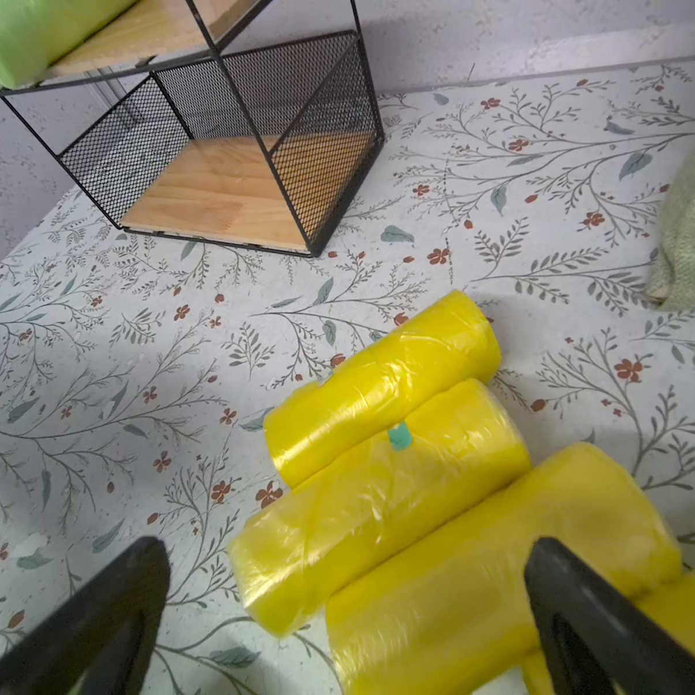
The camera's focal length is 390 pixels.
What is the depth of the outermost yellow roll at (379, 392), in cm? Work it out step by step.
Real size ≈ 13.3 cm
Opposite edges: (273, 459), (489, 324)
Apparent size = √((489 − 273)² + (459 − 324)²) = 255 px
Distance = focal length × real size ÷ apparent size = 390 × 13.3 ÷ 255 = 20.3 cm
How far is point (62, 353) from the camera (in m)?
0.391
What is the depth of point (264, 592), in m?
0.165
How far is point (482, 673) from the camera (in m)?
0.140
